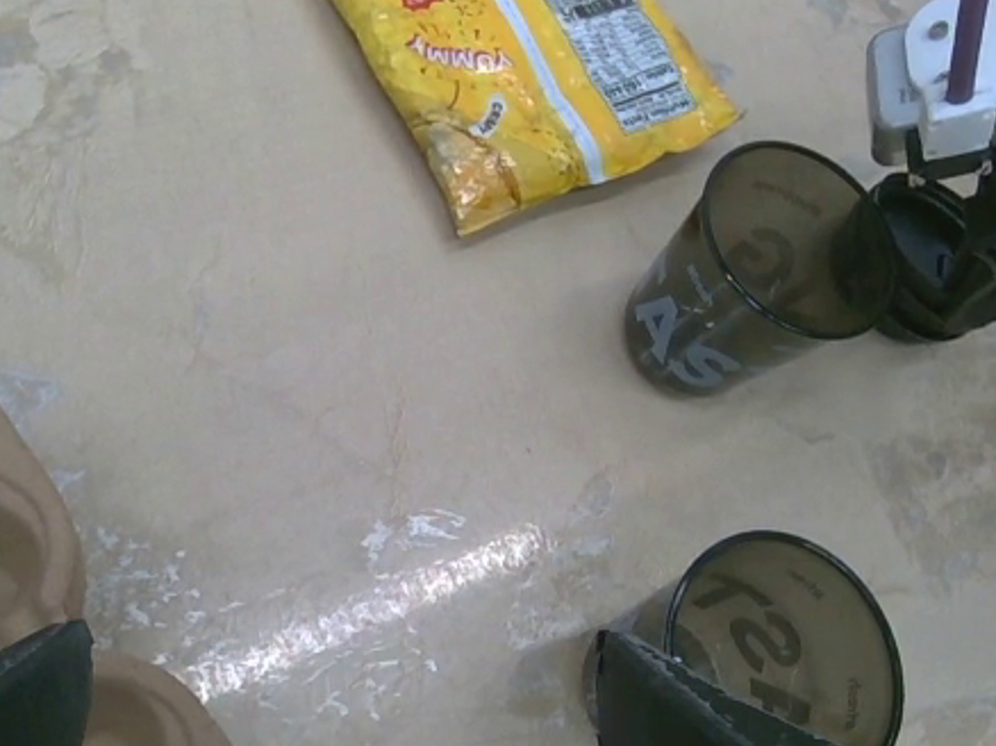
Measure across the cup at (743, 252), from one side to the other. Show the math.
Actual span ~ 8.1 cm
Opposite edges: (711, 173), (787, 361)
Span in the image = sqrt((787 - 711)**2 + (361 - 173)**2) = 203 px
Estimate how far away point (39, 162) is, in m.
0.376
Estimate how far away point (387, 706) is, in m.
0.344
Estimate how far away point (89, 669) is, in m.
0.149
